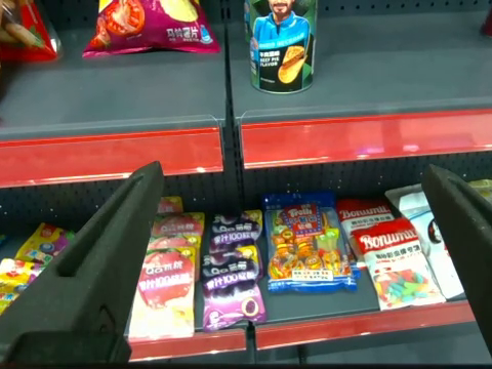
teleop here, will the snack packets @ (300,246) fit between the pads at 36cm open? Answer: yes
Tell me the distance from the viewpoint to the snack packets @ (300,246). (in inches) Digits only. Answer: 25.8
